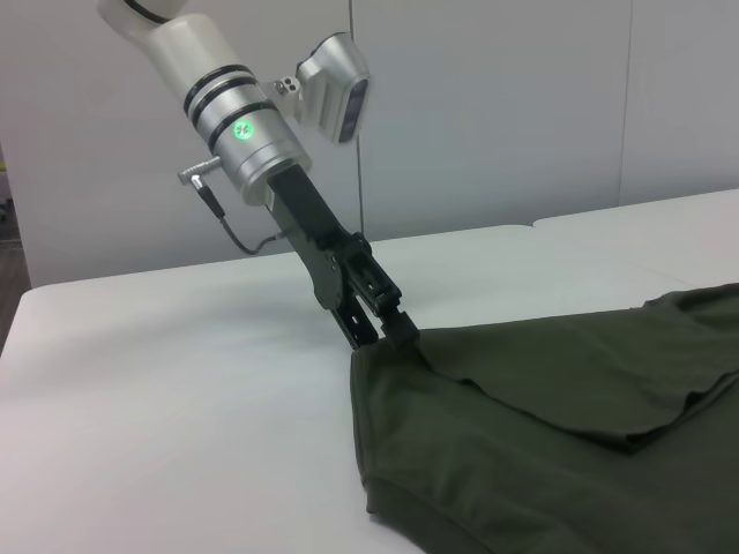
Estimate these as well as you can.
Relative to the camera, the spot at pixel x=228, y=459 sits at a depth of 16.3 in.
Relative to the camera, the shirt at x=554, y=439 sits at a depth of 15.8 in.
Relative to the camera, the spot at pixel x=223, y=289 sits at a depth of 28.0 in.
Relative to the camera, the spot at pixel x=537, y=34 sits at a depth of 35.7 in.
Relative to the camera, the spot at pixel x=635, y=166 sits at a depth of 39.8 in.
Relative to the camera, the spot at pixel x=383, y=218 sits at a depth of 36.3 in.
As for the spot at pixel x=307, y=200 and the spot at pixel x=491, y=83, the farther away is the spot at pixel x=491, y=83.
